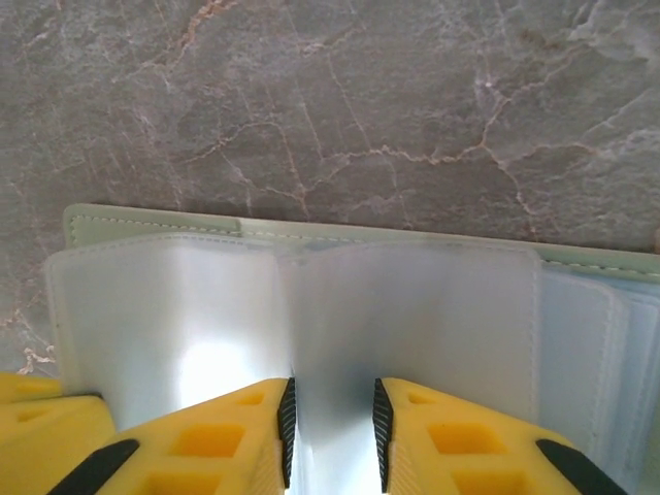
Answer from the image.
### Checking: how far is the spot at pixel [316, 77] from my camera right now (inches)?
3.4

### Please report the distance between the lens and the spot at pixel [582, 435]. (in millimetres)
81

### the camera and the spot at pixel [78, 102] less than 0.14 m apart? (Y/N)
Y

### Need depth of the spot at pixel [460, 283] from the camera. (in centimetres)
8.1

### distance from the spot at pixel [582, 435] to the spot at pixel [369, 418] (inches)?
1.7

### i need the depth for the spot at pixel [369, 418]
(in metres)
0.094

